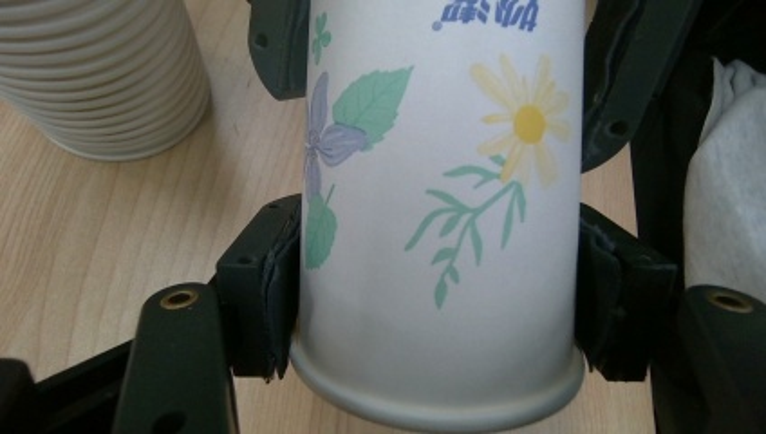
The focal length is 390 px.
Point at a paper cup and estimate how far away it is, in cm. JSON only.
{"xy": [434, 348], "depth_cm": 6.1}
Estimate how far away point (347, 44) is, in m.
0.06
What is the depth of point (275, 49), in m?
0.08
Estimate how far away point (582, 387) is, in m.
0.17
